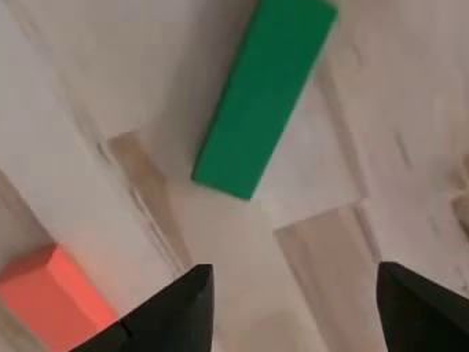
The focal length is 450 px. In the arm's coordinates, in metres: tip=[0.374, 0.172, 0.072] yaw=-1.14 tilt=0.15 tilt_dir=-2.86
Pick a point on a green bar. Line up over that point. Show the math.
Green bar: pixel (264, 88)
Spot straight below the gripper: (291, 152)
Error right in the image ~ -0.011 m
Error up in the image ~ 0.029 m
Image right, in the arm's axes = (cos(yaw), sin(yaw)) = (cos(-1.14), sin(-1.14)) = (0.418, -0.909)
Image up, in the arm's axes = (-sin(yaw), cos(yaw)) = (0.909, 0.418)
Move = error right * image right + error up * image up = -0.011 * (0.418, -0.909) + 0.029 * (0.909, 0.418) = (0.022, 0.022) m
New position = tip + move = (0.374, 0.172) + (0.022, 0.022) = (0.396, 0.194) m
Distance to move = sqrt(0.022**2 + 0.022**2) = 0.031 m
Lined up to begin with (within 0.02 m)? 0.031 >= 0.02, so no
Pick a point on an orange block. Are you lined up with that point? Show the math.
Orange block: pixel (54, 294)
Spot straight below the gripper: (291, 152)
Error right in the image ~ -0.101 m
Error up in the image ~ -0.059 m
Image right, in the arm's axes = (cos(yaw), sin(yaw)) = (cos(-1.14), sin(-1.14)) = (0.418, -0.909)
Image up, in the arm's axes = (-sin(yaw), cos(yaw)) = (0.909, 0.418)
Move = error right * image right + error up * image up = -0.101 * (0.418, -0.909) + (-0.059) * (0.909, 0.418) = (-0.096, 0.067) m
New position = tip + move = (0.374, 0.172) + (-0.096, 0.067) = (0.278, 0.239) m
Distance to move = sqrt((-0.096)**2 + 0.067**2) = 0.117 m
Lined up (within 0.02 m)? 0.117 >= 0.02, so no
